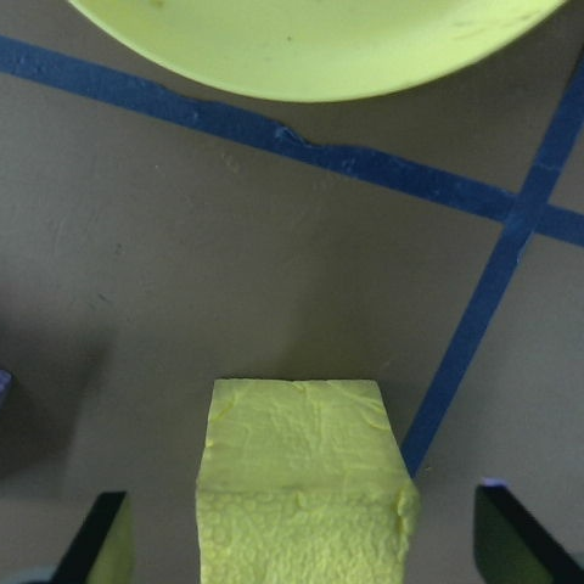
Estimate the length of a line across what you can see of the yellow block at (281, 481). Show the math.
True size: about 5.7 cm
Opposite edges: (197, 481), (411, 481)
Size in the image = 411 - 197 = 214 px
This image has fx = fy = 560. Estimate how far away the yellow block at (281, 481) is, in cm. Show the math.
Distance from the camera = focal length * true size / size in the image = 560 * 5.7 / 214 = 14.9 cm
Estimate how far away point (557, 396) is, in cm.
20.3
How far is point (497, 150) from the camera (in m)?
0.173
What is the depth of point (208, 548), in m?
0.149
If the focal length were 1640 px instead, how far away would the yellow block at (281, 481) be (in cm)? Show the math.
Distance from the camera = focal length * true size / size in the image = 1640 * 5.7 / 214 = 43.7 cm
